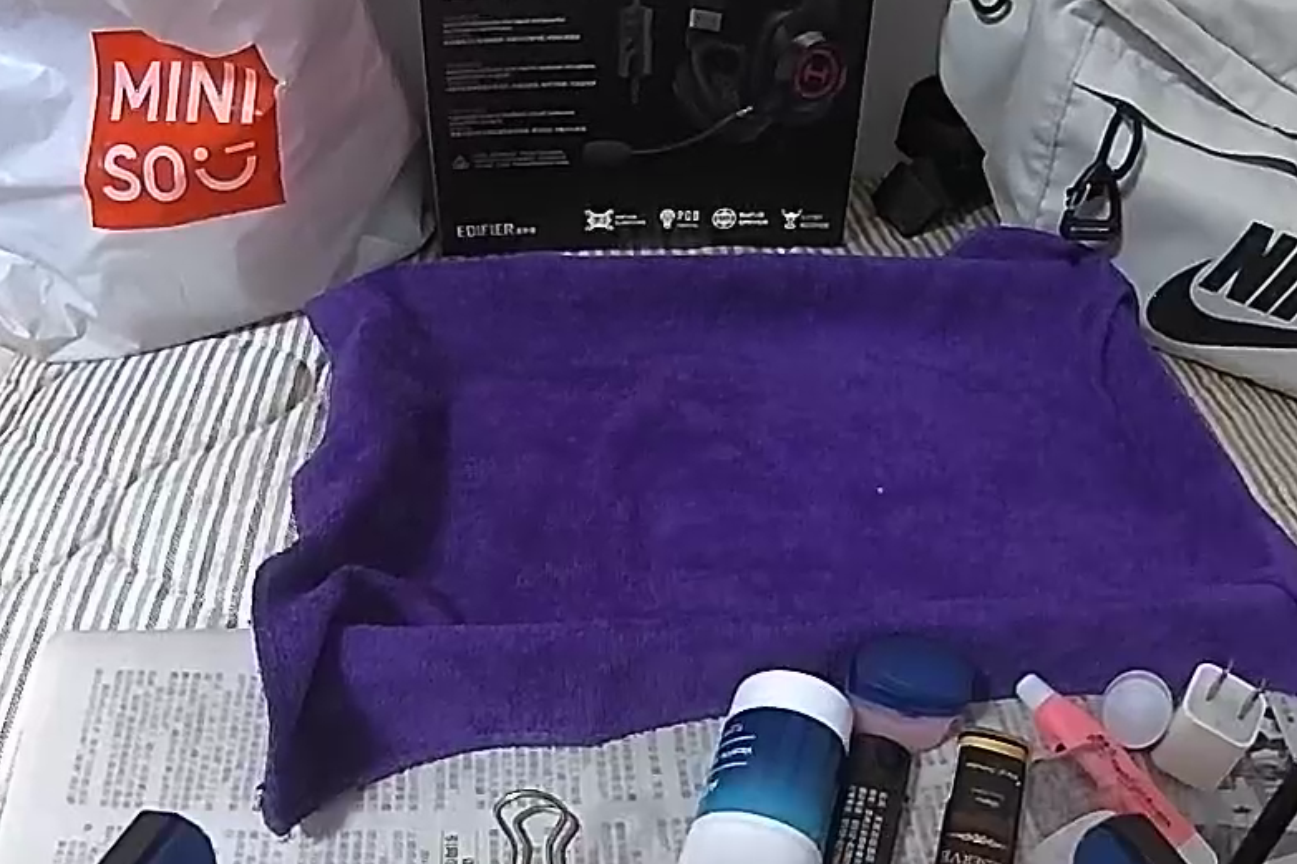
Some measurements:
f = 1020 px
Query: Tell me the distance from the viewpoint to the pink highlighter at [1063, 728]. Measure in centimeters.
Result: 29.2 cm
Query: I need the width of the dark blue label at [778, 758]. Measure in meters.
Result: 0.034 m
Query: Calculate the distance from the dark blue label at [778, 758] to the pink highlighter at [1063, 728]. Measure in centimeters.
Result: 10.0 cm
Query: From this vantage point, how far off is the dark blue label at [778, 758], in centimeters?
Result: 26.0 cm
